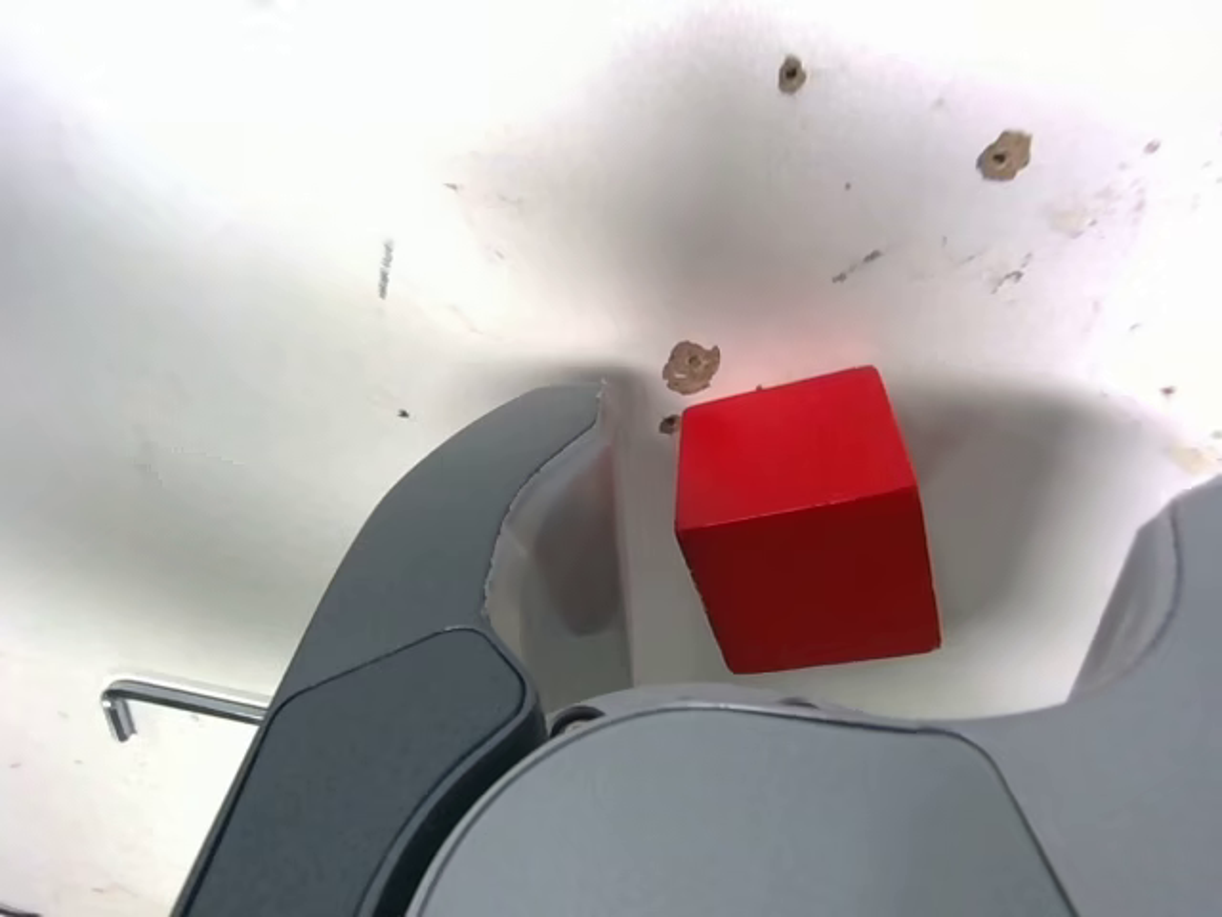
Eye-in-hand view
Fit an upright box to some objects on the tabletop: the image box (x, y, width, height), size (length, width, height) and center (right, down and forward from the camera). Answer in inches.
red cube: [676, 367, 265, 307], [1.5, 1.5, 1.7], [1.4, 0.4, 5.7] in

